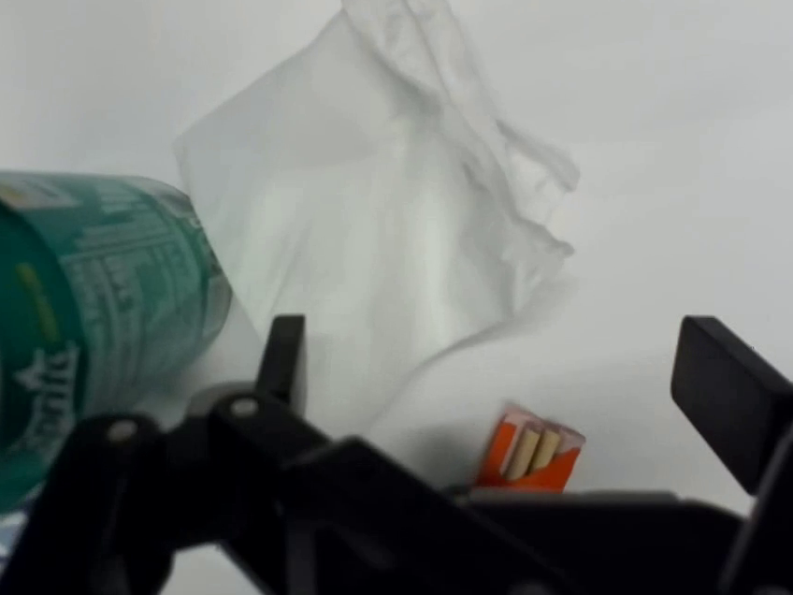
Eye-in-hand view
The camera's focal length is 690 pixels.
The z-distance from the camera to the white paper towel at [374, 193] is 18.8 centimeters.
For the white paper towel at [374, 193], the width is 8.9 centimeters.
